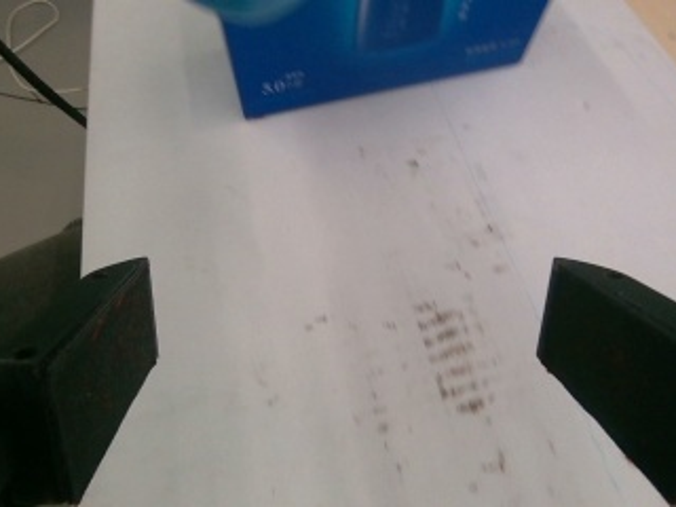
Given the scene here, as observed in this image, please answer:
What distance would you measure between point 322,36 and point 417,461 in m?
0.289

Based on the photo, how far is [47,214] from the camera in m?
1.180

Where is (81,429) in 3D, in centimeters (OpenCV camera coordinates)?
(-3.8, 2.6, 6.4)

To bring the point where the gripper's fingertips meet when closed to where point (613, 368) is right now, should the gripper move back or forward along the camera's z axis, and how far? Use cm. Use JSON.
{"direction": "back", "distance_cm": 3.0}

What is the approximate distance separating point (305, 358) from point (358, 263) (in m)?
0.076

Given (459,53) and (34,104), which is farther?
(34,104)

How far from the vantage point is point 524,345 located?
299mm

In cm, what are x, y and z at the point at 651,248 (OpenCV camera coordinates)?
(21.5, -0.4, 33.1)

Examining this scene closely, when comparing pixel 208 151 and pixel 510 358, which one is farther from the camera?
pixel 208 151

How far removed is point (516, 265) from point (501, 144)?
0.105 m

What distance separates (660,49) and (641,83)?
0.049 meters

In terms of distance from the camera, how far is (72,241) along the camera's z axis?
0.415 meters

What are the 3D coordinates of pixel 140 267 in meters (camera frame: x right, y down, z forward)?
(-0.039, 0.003, 0.088)

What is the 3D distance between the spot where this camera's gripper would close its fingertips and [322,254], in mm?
214

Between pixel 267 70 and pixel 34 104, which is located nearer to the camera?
pixel 267 70

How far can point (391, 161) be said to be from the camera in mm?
363

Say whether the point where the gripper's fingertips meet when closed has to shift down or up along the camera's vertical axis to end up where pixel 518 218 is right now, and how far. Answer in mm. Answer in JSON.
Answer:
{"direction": "up", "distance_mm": 31}

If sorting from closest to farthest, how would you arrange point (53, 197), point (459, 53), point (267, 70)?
1. point (267, 70)
2. point (459, 53)
3. point (53, 197)

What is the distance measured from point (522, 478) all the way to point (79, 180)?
1316mm

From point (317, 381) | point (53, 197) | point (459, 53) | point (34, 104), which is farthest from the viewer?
point (34, 104)

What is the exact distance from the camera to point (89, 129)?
38.1 cm

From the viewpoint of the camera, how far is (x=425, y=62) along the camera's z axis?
1.241ft

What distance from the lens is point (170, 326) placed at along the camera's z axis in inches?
11.87

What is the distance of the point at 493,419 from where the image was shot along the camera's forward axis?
27.8 centimetres

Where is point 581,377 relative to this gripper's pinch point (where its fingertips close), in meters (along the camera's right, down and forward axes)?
(0.046, 0.017, -0.021)

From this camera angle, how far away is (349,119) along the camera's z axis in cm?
38.4

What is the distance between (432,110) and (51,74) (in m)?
1.433
